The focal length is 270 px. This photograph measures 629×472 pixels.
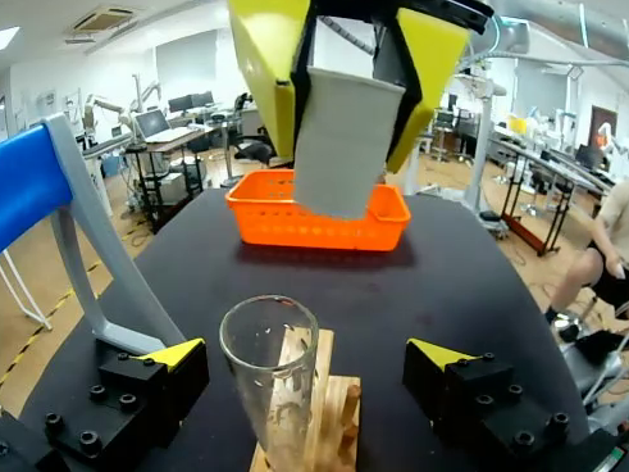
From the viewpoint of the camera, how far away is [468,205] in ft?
7.164

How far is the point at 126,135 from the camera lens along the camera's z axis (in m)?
2.602

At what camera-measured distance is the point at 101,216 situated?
16.7 centimetres

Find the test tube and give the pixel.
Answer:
(269,373)

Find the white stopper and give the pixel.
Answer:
(337, 160)

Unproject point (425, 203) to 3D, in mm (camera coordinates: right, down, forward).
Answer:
(269, -79, 615)

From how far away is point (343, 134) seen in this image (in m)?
0.078

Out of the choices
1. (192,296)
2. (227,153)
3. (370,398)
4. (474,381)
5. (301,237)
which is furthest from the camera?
(227,153)

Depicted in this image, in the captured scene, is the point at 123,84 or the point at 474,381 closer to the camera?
the point at 474,381

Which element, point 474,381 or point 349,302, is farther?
point 349,302

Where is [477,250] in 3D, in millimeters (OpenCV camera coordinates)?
(309, 26, 450)

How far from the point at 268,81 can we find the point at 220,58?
19.269 ft

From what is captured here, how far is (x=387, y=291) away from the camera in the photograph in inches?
14.27

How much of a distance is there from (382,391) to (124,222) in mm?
2757

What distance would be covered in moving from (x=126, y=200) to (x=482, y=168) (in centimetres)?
377.8

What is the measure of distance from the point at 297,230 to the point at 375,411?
0.956 feet

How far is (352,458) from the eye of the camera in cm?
16.3

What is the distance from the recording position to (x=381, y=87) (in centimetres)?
7.3

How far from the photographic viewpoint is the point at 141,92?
233.9 centimetres
